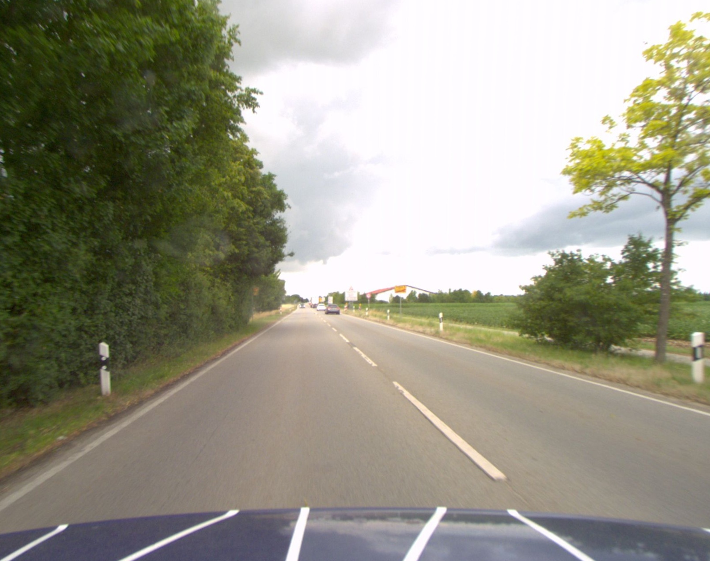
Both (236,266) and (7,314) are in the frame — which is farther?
(236,266)

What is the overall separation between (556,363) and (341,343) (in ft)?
25.8

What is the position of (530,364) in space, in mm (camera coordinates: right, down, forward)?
(4421, 2205, 10991)

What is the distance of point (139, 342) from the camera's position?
8.82 meters

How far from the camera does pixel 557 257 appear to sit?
38.7 ft

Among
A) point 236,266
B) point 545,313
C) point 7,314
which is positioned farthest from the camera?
point 236,266

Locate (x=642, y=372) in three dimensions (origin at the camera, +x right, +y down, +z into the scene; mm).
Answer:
(6129, 2047, 9529)

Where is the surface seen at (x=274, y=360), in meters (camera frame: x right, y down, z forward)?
(-2.47, 2.36, 11.55)

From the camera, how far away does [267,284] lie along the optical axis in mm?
38928

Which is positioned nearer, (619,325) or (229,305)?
(619,325)

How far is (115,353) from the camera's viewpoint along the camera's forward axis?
26.1ft

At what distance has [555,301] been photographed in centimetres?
1334

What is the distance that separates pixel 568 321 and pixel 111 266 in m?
12.2

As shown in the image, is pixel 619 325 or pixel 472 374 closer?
pixel 472 374

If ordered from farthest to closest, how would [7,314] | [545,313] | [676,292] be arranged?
[545,313]
[676,292]
[7,314]

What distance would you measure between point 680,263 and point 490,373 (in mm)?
4387

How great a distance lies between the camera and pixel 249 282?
21571 mm

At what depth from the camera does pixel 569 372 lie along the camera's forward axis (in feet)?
31.5

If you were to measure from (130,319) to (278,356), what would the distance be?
517 centimetres

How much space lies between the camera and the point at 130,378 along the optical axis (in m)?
8.56

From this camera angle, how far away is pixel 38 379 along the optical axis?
5.36 m

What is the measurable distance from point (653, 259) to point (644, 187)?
5.75 ft

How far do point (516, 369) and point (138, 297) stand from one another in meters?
9.10
